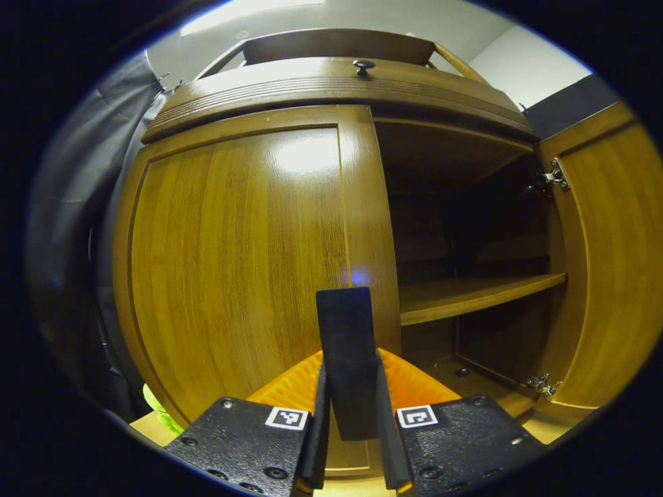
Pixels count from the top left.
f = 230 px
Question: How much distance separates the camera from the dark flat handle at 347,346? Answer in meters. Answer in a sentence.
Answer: The camera sees the dark flat handle at 347,346 at a depth of 0.103 m.

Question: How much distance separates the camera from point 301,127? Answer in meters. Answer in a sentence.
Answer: The camera sees point 301,127 at a depth of 0.159 m.

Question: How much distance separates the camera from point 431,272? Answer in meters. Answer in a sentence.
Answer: The camera sees point 431,272 at a depth of 0.511 m.

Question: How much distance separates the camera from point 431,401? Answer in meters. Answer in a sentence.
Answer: The camera sees point 431,401 at a depth of 0.065 m.

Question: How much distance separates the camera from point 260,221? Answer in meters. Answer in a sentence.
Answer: The camera sees point 260,221 at a depth of 0.148 m.

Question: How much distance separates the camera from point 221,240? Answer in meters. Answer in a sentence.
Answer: The camera sees point 221,240 at a depth of 0.145 m.

